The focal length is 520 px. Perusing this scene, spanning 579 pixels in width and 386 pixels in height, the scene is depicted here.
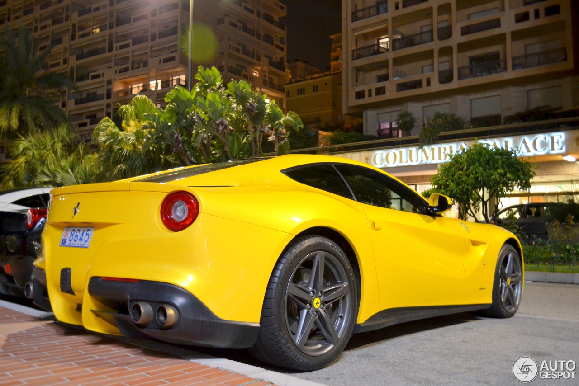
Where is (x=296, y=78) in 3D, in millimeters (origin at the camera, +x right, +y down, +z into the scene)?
(1035, -15834, 72500)

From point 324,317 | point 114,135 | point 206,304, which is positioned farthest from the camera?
point 114,135

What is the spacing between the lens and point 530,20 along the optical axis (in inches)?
1193

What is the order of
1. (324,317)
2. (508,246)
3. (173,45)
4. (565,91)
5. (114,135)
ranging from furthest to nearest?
(173,45) > (565,91) > (114,135) > (508,246) > (324,317)

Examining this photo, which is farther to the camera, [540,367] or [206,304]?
[540,367]

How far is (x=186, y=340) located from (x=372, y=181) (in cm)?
206

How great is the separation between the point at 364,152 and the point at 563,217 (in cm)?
1105

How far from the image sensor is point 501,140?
22188 millimetres

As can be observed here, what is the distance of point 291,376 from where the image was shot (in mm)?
2887

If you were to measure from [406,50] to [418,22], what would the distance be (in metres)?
2.74

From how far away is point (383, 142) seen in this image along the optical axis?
25969mm

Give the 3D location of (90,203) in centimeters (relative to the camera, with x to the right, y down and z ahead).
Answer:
(-126, 6, 330)

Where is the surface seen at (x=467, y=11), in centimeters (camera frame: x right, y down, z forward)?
(1148, -1168, 3372)

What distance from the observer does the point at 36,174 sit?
62.4 feet

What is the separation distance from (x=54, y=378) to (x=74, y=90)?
30.4 m

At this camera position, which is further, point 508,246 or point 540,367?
point 508,246

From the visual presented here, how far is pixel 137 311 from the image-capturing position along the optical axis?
2.83m

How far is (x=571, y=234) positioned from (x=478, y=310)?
883cm

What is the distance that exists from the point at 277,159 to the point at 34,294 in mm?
1933

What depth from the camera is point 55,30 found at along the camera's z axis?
67875mm

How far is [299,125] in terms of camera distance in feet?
55.3

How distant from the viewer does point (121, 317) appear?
9.63 ft

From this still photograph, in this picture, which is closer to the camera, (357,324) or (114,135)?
(357,324)
